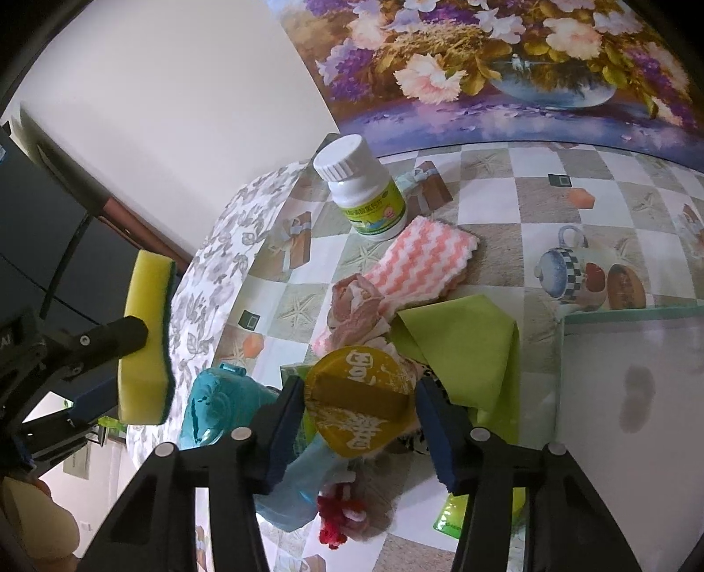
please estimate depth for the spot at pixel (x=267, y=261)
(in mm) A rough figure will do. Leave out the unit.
337
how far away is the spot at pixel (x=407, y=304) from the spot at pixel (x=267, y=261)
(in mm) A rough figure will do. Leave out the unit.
224
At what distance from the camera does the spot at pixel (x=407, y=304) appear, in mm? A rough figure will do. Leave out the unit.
170
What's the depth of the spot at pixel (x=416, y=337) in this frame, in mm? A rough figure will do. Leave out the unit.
158
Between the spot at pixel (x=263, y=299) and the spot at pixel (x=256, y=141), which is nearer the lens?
spot at pixel (x=263, y=299)
